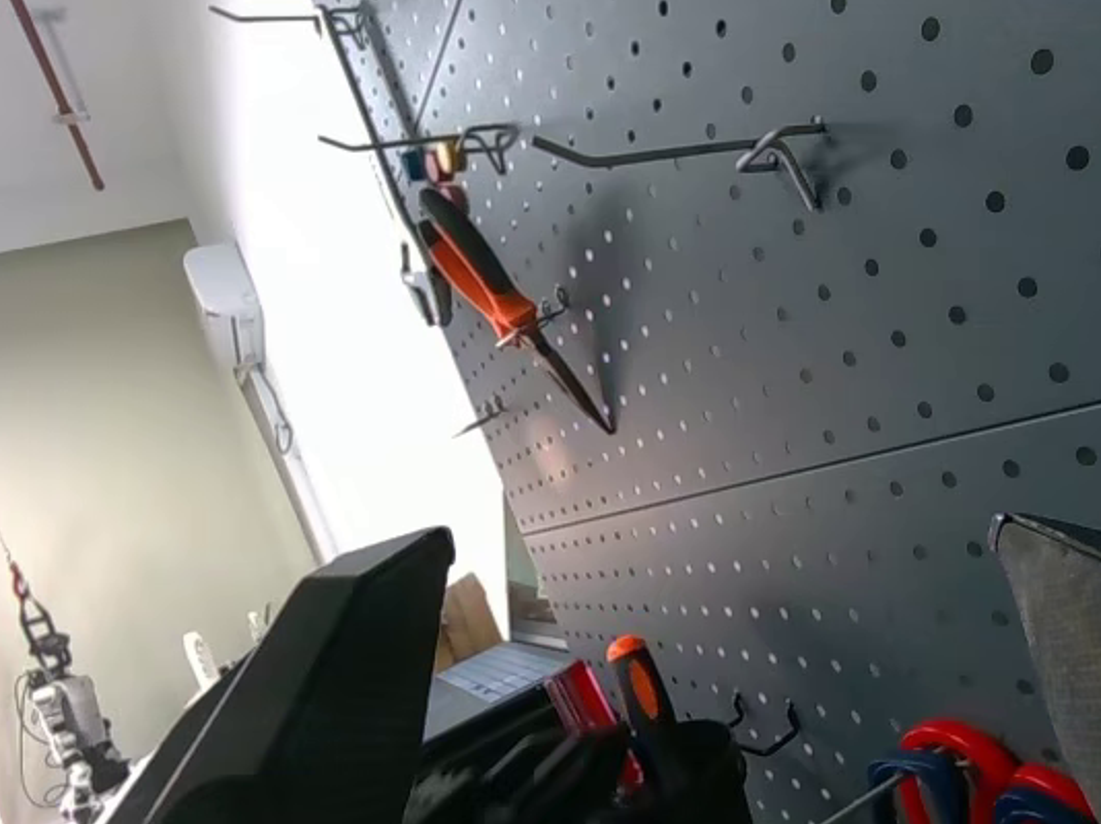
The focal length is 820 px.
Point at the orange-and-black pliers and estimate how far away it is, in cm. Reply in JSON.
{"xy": [464, 256], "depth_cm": 42.9}
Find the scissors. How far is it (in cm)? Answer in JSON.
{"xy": [1001, 806], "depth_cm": 26.6}
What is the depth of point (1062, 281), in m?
0.203
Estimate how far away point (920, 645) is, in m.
0.297
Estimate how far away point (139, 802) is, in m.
0.060
